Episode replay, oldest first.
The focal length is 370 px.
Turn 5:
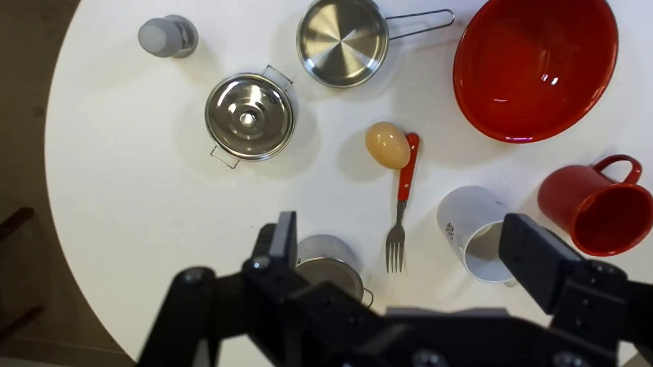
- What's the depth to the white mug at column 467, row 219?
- 42.9 centimeters
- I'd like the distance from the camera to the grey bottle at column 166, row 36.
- 36.7 centimeters
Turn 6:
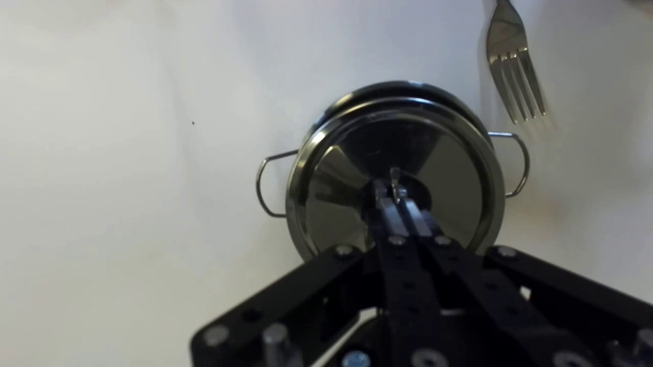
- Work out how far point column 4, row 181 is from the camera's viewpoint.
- 24.8 centimeters
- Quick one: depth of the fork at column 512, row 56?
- 22.2 centimeters
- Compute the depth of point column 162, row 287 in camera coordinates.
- 26.8 centimeters
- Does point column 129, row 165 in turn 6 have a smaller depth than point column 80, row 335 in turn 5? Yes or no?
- Yes
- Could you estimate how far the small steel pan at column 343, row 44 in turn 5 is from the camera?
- 40.9 centimeters
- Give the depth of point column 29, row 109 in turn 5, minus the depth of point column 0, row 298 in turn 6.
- 95.9 centimeters
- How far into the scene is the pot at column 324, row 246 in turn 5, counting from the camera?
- 49.3 centimeters
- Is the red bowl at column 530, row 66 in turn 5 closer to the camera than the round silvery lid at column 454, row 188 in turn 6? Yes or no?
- No
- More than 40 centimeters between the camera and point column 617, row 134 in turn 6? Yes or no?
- No
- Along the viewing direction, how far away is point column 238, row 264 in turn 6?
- 26.2 centimeters
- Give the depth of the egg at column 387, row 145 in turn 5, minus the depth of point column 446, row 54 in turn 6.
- 20.5 centimeters
